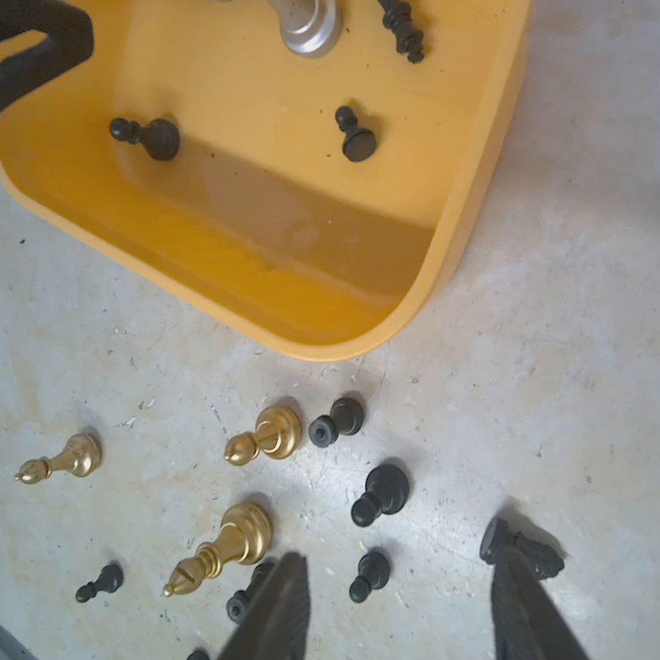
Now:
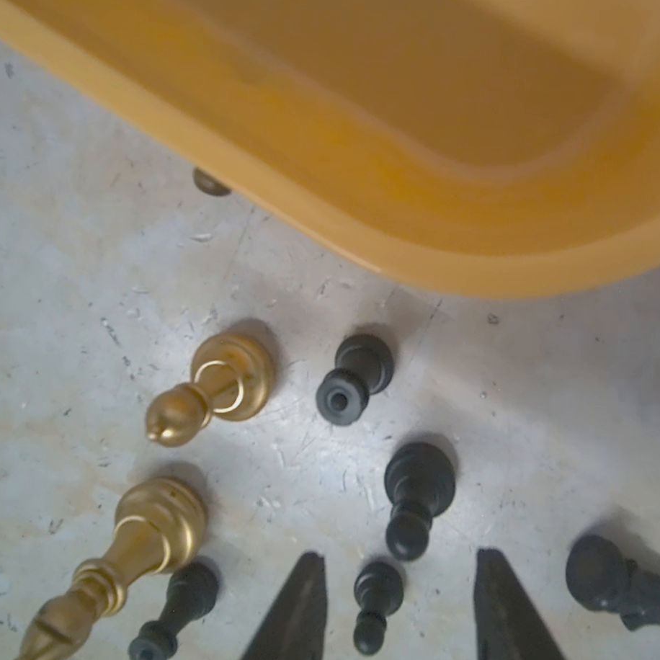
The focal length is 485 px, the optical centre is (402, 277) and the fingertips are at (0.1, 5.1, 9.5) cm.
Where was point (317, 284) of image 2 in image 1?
[319, 371]
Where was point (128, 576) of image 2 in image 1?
[224, 556]
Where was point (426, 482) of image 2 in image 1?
[382, 485]
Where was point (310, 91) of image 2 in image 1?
[301, 268]
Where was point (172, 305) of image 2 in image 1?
[246, 393]
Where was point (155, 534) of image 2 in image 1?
[241, 535]
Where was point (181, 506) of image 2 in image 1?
[255, 519]
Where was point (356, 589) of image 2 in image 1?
[358, 567]
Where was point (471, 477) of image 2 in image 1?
[419, 485]
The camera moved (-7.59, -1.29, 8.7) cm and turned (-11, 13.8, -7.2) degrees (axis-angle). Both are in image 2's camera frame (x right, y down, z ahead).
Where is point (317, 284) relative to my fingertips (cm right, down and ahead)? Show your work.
Match in image 1: (319, 371)
Lens distortion: small
Without the rotation = (319, 371) rotated by (11, -13.8, 7.2) degrees = (187, 261)
Disparity in x = 187 − 317 = -130 px
Pixels from centre = 187 − 402 = -215 px
Depth = (focal length × move right − pixels from centre × move ahead) / disparity = (485 × (-7.59) − (-215) × 8.7) / (-130) = (-3681.15 − (-1870.5)) / (-130) = -1810.65 / (-130) = 13.9 cm
Right of the camera = (x − centre x) × depth / focal length = (317 − 402) × 13.9 / 485 = -2.4 cm
Down from the camera = (y − centre y) × depth / focal length = (284 − 277) × 13.9 / 485 = 0.2 cm
From the fingertips = (right, down, depth) − fingertips = (-2.4, 0.2, 13.9) − (0.1, 5.1, 9.5) = (-2.5, -4.9, 4.4) cm
Is that point where the fingertips would close? no
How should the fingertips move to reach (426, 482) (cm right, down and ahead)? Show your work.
Match in image 1: (382, 485)
Lens distortion: small
Without the rotation = (382, 485) rotated by (11, -13.8, 7.2) degrees = (246, 377)
Disparity in x = 246 − 426 = -180 px
Pixels from centre = 246 − 402 = -156 px
Depth = (focal length × move right − pixels from centre × move ahead) / disparity = (485 × (-7.59) − (-156) × 8.7) / (-180) = (-3681.15 − (-1357.2)) / (-180) = -2323.95 / (-180) = 12.9 cm
Right of the camera ≈ 0.6 cm
Down from the camera ≈ 5.0 cm
From the fingertips = (right, down, depth) − fingertips = (0.6, 5.0, 12.9) − (0.1, 5.1, 9.5) = (0.5, -0.1, 3.4) cm
Is that point where the fingertips would close? no
